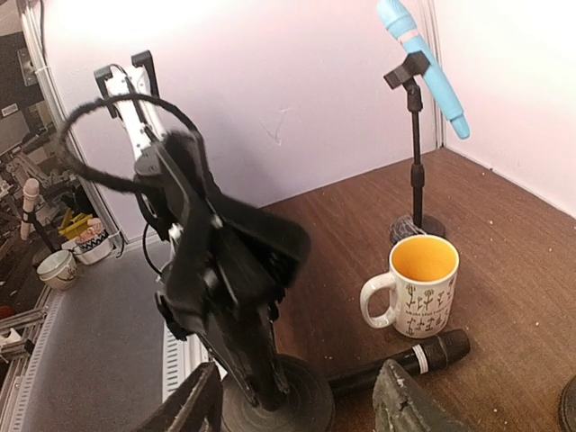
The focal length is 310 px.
If the two vertical halves of the frame changed places, would the black microphone be found to the right of the centre line?
Answer:
no
After a quarter turn clockwise of the image, which of the black microphone or the mug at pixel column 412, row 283 lies closer to the left edge?
Answer:
the black microphone
Scanning this photo from bottom to top, which of the mug or the black microphone do you reach last?
Answer:
the mug
Would panning the wrist camera slightly right bring the black microphone nearer the image centre?
Answer:
yes
